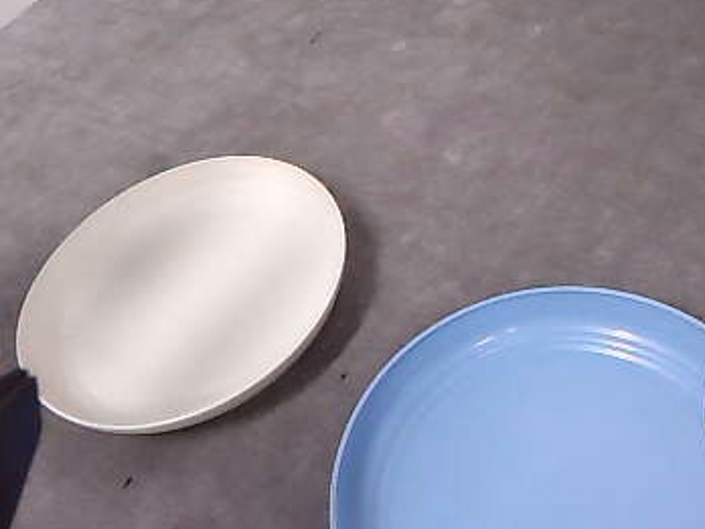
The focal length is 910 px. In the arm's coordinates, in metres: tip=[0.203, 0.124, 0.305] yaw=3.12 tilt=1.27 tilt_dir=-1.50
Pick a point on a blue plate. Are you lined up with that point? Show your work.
Blue plate: at (529, 505)
Going straight down, the gripper lands: below the picture
Offset right in the picture: about -0.010 m
Offset up in the picture: about 0.144 m
Picture right, in the arm's axes = (cos(yaw), sin(yaw)) = (cos(3.12), sin(3.12)) = (-1.000, 0.022)
Picture up, in the arm's axes = (-sin(yaw), cos(yaw)) = (-0.022, -1.000)
Move = offset right * picture right + offset up * picture up = -0.010 * (-1.000, 0.022) + 0.144 * (-0.022, -1.000) = (0.007, -0.144) m
Target = tip + move = (0.203, 0.124) + (0.007, -0.144) = (0.210, -0.020) m
Distance to move = sqrt(0.007^2 + (-0.144)^2) = 0.144 m
Lined up (within 0.02 m)? 0.144 >= 0.02, so no
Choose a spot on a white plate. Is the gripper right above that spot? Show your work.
White plate: at (179, 300)
Going straight down, the gripper lands: below the picture
Offset right in the picture: about -0.200 m
Offset up in the picture: about 0.305 m
Picture right, in the arm's axes = (cos(yaw), sin(yaw)) = (cos(3.12), sin(3.12)) = (-1.000, 0.022)
Picture up, in the arm's axes = (-sin(yaw), cos(yaw)) = (-0.022, -1.000)
Move = offset right * picture right + offset up * picture up = -0.200 * (-1.000, 0.022) + 0.305 * (-0.022, -1.000) = (0.193, -0.309) m
Target = tip + move = (0.203, 0.124) + (0.193, -0.309) = (0.396, -0.185) m
Distance to move = sqrt(0.193^2 + (-0.309)^2) = 0.364 m
Lined up (within 0.02 m)? 0.364 >= 0.02, so no
